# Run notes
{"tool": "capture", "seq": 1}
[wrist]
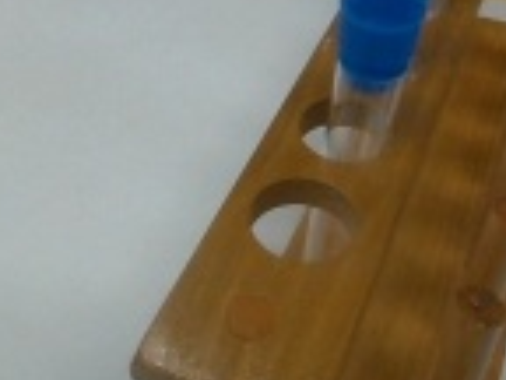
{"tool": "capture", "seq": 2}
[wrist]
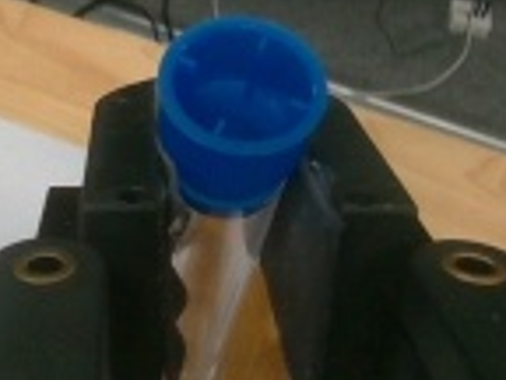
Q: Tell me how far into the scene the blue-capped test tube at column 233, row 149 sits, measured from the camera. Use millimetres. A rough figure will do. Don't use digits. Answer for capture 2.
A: Eighty-one millimetres.
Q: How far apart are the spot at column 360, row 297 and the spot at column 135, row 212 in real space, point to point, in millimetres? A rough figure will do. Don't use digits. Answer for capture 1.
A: One hundred forty millimetres.
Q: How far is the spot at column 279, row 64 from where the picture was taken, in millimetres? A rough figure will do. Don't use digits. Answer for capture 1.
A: Three hundred thirty-six millimetres.
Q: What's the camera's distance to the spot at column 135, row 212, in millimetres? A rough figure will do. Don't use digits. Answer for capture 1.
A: Two hundred seventy-seven millimetres.
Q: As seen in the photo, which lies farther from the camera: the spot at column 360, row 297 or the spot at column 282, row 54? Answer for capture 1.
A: The spot at column 282, row 54.
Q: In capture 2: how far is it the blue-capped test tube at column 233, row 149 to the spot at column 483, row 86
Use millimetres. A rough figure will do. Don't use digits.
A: One thousand three hundred sixty-six millimetres.
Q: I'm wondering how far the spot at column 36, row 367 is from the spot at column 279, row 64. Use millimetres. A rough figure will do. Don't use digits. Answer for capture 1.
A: One hundred sixty-eight millimetres.
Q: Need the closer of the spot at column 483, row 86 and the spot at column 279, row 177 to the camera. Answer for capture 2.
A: The spot at column 279, row 177.
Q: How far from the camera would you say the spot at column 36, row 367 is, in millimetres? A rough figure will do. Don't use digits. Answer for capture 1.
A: Two hundred thirty-four millimetres.
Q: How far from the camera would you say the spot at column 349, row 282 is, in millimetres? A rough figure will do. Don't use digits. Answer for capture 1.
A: One hundred fifty-four millimetres.
